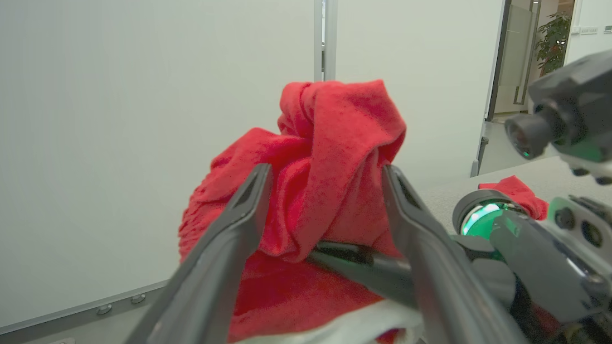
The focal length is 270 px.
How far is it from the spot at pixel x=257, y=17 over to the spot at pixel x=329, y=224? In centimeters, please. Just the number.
77.6

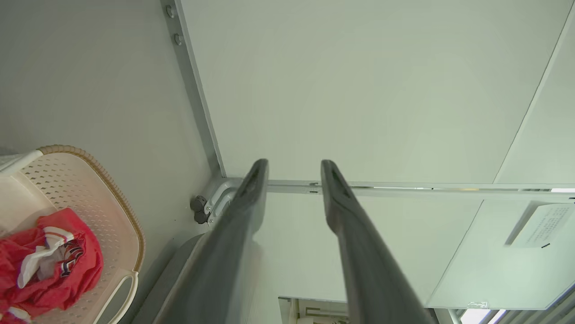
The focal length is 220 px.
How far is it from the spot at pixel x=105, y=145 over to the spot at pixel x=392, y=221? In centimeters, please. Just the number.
113.0

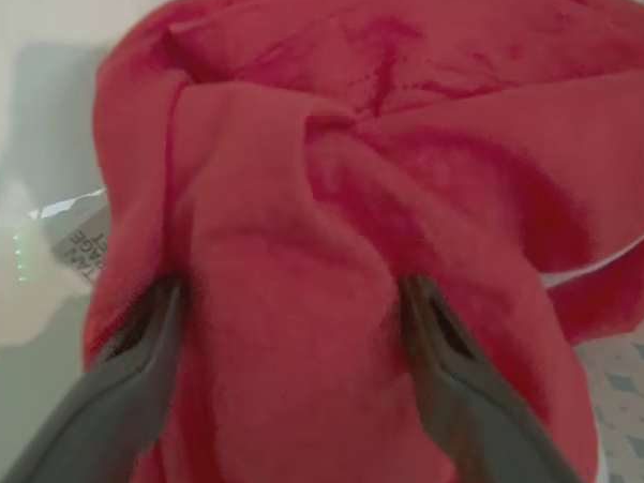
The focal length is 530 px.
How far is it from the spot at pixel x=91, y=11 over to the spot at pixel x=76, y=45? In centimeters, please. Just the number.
0.9

